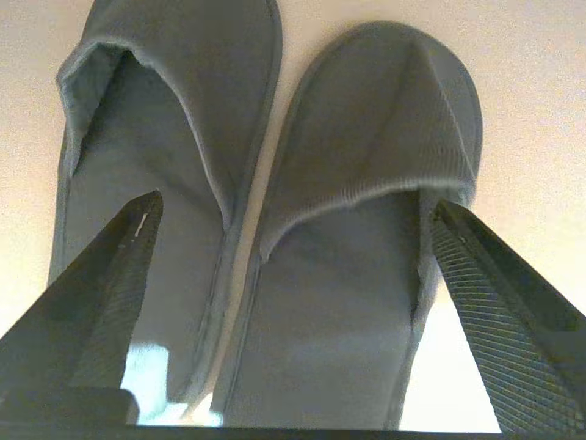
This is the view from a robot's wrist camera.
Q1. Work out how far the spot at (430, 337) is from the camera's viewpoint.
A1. 219 millimeters

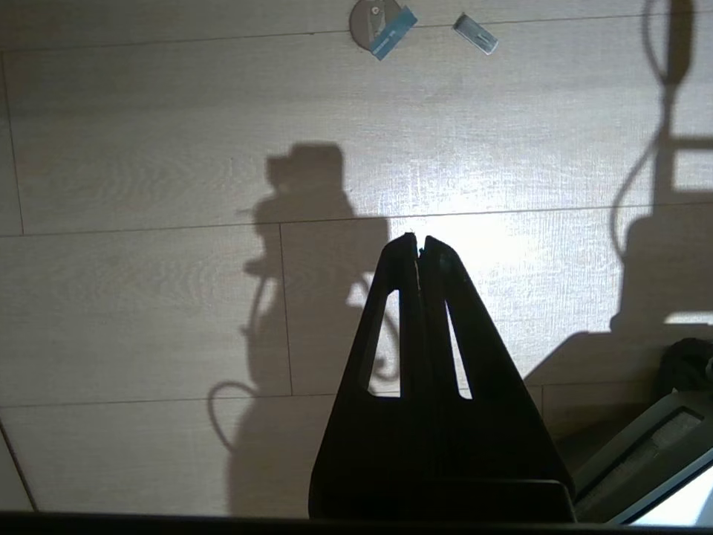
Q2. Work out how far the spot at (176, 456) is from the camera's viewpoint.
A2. 584 millimeters

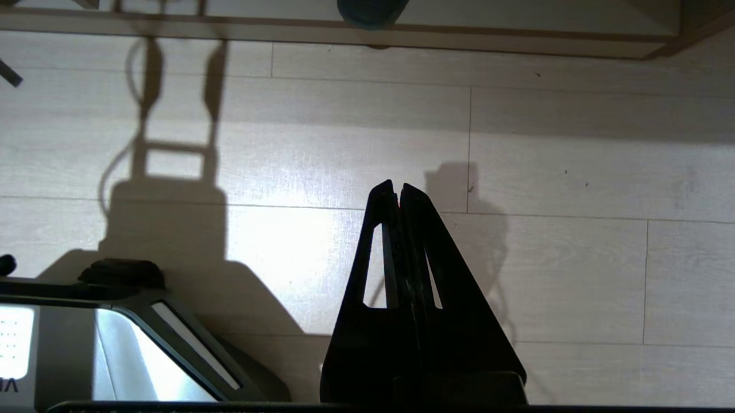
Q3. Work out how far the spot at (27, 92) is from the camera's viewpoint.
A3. 565 millimeters

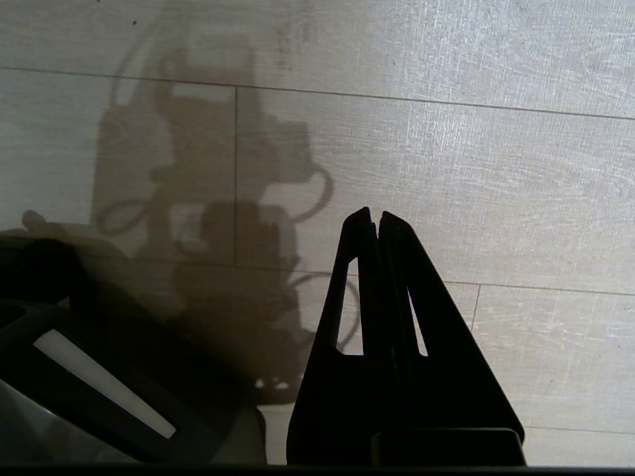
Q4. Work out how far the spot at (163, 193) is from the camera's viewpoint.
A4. 483 millimeters

